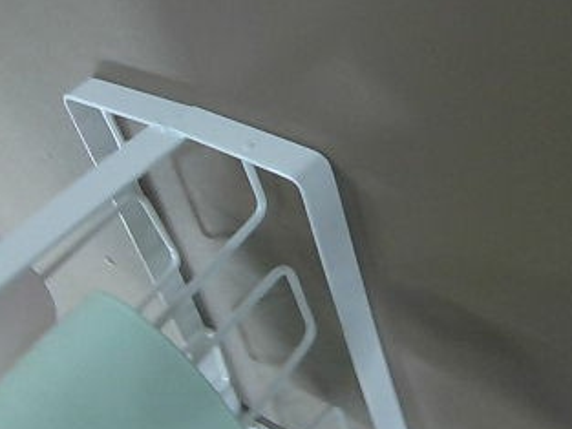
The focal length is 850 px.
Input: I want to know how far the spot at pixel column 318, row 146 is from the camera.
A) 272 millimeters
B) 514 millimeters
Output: A
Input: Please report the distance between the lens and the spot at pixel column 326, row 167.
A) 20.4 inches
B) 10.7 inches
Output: B
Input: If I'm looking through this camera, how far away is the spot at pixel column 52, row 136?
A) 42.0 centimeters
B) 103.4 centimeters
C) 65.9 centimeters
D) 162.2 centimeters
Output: A
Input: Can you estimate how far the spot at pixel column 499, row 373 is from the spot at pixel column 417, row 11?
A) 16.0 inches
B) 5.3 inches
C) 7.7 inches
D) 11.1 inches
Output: B
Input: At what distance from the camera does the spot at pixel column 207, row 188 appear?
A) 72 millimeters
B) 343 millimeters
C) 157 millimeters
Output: B
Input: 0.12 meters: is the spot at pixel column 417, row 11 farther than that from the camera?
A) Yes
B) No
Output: A
